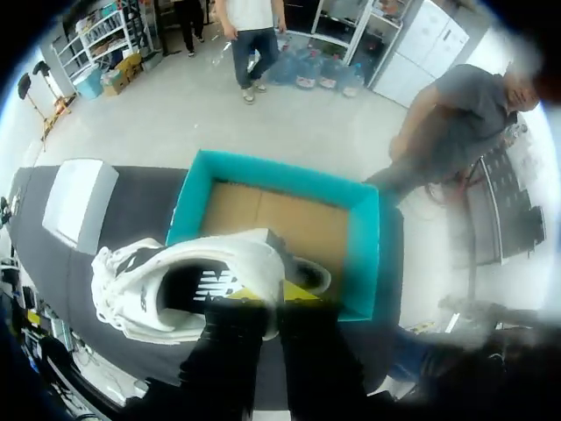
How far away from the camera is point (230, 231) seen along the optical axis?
0.46 m

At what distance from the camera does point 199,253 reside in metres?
0.11

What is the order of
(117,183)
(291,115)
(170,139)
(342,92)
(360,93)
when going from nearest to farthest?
(117,183), (170,139), (291,115), (342,92), (360,93)

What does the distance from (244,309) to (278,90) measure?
2168 mm

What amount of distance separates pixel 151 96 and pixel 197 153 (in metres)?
2.31

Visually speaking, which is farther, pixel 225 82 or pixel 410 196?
pixel 225 82

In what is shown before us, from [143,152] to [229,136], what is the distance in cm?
86.9

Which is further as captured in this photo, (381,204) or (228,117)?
(228,117)

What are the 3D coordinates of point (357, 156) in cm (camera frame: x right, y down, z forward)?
(77.9, -52.9, 157.4)

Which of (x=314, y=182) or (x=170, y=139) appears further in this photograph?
(x=170, y=139)

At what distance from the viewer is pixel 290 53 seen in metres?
1.38

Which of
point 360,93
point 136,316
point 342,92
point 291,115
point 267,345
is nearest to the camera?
point 136,316

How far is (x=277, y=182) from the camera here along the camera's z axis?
0.44 m

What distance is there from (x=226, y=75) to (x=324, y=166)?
1.67 metres

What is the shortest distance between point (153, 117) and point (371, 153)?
2.34 m

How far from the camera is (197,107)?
158.0cm

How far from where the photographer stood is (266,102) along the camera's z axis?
166.1cm

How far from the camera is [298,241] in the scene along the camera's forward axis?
0.47 meters

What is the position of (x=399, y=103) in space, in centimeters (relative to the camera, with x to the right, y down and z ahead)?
(191.7, -168.5, 199.6)

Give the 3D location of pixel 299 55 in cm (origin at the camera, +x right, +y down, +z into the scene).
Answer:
(25.6, -163.3, 140.4)

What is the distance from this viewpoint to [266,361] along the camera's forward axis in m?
0.37

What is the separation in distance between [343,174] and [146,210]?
1.46 meters

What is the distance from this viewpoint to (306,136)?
1568 mm
